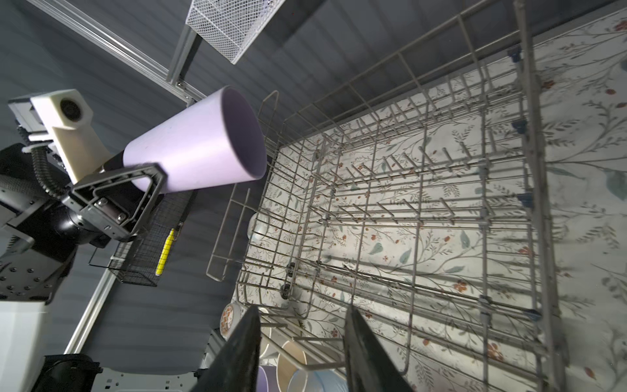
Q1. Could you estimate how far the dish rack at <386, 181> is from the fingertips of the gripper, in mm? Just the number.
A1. 448

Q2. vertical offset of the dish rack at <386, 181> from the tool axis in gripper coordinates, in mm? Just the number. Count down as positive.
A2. 118

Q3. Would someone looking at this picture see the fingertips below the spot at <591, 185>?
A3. yes

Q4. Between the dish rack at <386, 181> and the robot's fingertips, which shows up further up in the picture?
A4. the dish rack at <386, 181>

